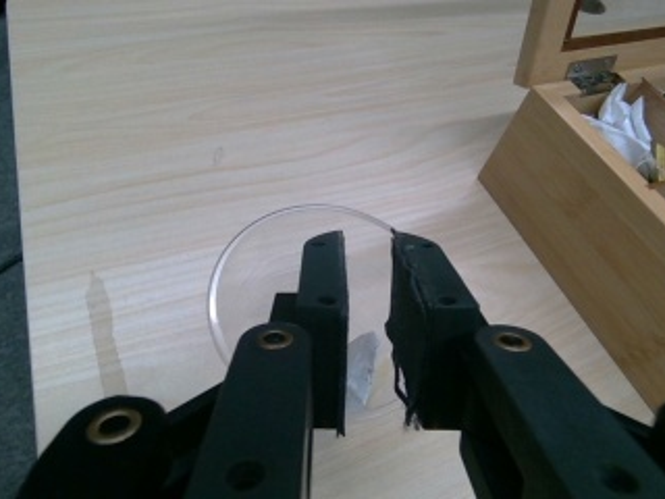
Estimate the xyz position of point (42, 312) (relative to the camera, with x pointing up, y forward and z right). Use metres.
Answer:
(-0.030, 0.215, -0.139)

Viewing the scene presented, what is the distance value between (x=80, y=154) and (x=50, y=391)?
14.5 centimetres

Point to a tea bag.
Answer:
(362, 369)

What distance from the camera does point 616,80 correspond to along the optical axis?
10.65 inches

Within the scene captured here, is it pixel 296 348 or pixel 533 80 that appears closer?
pixel 296 348

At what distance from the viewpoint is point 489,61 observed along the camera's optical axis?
39.7cm

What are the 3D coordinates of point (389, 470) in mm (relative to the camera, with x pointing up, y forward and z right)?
(-97, 198, 25)

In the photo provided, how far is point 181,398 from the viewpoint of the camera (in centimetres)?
20.1

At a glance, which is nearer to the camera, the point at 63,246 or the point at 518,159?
the point at 63,246

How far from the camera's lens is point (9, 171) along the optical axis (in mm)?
1053

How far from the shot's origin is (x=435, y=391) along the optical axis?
0.263ft

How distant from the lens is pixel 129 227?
248 millimetres

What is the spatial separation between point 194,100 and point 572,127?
238mm

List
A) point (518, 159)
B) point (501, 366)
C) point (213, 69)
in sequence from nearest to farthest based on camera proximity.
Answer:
point (501, 366)
point (518, 159)
point (213, 69)

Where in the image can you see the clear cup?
(262, 275)

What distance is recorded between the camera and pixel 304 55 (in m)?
0.362

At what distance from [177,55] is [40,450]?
0.909 feet

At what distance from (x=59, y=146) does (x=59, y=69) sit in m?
0.077

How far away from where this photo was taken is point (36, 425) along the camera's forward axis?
0.188 metres
